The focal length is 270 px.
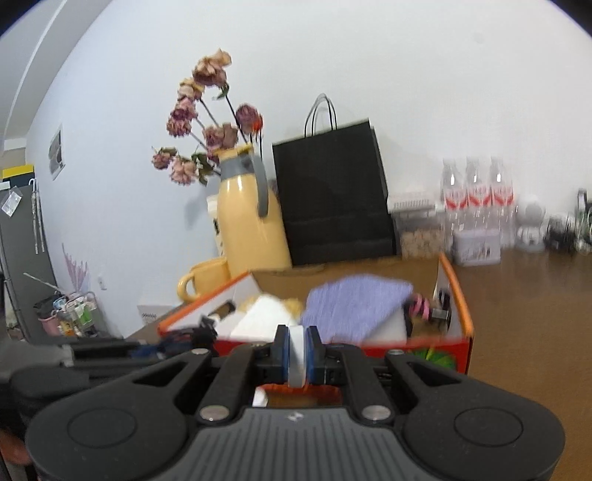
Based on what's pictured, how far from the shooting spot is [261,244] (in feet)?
1.80

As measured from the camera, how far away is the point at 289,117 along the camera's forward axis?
678 mm

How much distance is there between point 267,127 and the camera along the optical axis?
0.71m

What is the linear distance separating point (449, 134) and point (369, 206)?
0.29m

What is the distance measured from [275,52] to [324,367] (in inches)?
33.51

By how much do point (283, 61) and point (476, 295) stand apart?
0.76 metres

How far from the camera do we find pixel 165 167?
2.334 feet

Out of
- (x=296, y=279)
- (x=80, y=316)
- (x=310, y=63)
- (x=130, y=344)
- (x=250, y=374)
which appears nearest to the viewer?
(x=250, y=374)

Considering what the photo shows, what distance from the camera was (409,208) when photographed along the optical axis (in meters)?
0.49

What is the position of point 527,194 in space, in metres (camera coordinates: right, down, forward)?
(0.546, -0.171, 0.460)

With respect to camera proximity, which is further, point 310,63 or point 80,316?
point 80,316

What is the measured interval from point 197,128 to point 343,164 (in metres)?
0.56

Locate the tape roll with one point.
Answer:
(298, 361)

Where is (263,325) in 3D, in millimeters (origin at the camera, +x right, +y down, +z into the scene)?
(-38, 66, 309)

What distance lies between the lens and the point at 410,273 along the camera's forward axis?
384 mm

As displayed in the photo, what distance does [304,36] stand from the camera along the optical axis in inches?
22.58

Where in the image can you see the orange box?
(464, 307)

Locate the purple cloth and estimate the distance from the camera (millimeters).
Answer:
(355, 307), 241 millimeters

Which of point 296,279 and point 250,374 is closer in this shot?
point 250,374

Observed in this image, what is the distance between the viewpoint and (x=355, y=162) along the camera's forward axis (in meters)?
0.55
